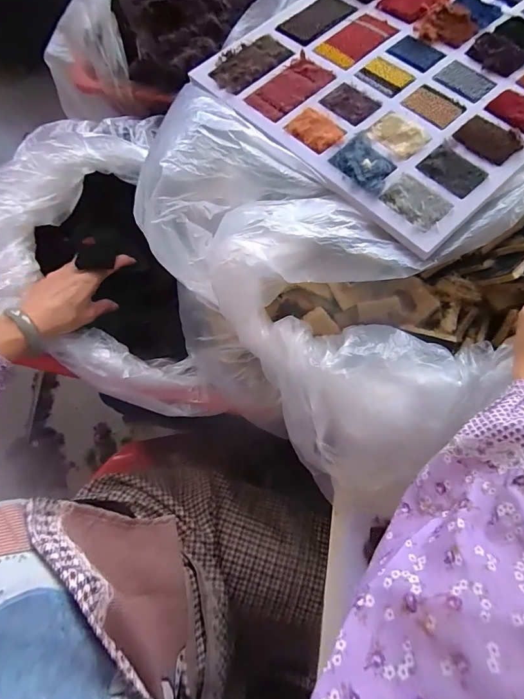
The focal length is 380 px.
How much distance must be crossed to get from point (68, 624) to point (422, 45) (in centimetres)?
55.6

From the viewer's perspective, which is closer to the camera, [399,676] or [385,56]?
[399,676]

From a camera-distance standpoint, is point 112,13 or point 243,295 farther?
point 112,13

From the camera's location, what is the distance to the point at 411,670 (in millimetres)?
174

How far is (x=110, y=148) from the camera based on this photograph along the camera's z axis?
1.535 feet

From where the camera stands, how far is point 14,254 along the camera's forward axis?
462 millimetres

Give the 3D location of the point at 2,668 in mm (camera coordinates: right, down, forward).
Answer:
(-105, 129, 190)

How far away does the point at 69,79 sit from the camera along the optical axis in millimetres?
579

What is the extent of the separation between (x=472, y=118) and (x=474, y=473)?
326 millimetres

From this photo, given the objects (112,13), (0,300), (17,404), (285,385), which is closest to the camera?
(285,385)

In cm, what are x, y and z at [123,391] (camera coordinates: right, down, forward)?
(-14.3, 3.8, 43.5)

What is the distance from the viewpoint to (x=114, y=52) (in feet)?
1.72

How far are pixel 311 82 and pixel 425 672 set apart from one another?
0.47 metres

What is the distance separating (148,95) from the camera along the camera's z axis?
566 millimetres

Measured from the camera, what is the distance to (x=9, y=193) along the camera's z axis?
461 mm

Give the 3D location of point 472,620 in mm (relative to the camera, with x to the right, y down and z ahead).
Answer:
(93, 114, 169)

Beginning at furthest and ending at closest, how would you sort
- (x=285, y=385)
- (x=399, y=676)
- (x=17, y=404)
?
(x=17, y=404), (x=285, y=385), (x=399, y=676)

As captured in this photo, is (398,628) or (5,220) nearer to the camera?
(398,628)

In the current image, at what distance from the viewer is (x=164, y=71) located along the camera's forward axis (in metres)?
0.53

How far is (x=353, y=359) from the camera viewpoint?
295mm

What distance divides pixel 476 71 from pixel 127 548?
1.753 ft

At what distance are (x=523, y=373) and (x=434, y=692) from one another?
0.609 ft

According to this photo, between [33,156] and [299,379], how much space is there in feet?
1.40
